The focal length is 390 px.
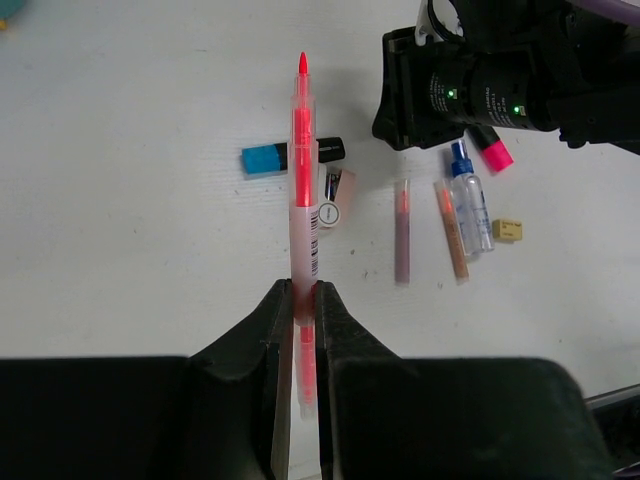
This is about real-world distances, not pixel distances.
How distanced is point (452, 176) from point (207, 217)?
27.9cm

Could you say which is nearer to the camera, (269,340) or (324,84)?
(269,340)

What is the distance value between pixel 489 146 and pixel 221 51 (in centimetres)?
31.8

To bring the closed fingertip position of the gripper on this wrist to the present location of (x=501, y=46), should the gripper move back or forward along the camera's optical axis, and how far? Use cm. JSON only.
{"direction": "forward", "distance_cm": 8.3}

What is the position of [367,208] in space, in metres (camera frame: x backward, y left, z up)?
(-0.418, -0.048, 0.040)

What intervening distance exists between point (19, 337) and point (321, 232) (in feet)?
0.896

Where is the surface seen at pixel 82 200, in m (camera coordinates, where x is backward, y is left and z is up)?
(-0.339, 0.210, 0.040)

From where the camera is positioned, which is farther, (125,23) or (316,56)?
(316,56)

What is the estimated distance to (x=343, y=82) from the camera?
42.9 cm

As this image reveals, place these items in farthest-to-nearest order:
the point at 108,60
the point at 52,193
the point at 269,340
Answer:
the point at 108,60 > the point at 52,193 > the point at 269,340

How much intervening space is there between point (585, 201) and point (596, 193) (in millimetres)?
25

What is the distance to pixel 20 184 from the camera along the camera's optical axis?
327 mm

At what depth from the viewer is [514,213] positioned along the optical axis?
18.71 inches

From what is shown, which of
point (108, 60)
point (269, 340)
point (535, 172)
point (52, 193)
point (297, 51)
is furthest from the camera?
point (535, 172)

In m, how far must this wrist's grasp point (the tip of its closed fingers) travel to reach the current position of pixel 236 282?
0.233

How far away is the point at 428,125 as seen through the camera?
13.24 inches

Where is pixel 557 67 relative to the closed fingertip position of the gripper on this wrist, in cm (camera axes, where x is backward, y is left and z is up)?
(-6.6, -13.6, 11.5)

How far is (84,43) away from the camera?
0.356 metres

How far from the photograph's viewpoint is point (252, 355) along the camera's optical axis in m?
0.079

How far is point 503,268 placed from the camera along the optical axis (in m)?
0.459

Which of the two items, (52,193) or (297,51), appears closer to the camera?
(52,193)

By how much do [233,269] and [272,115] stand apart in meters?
0.162

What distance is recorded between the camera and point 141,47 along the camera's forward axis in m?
0.370

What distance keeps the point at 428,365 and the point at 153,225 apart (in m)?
0.360

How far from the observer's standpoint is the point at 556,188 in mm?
501

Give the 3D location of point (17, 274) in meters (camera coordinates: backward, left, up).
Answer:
(-0.318, 0.251, -0.024)

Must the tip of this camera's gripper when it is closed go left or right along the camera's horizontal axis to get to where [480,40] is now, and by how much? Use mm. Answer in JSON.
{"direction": "right", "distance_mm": 102}
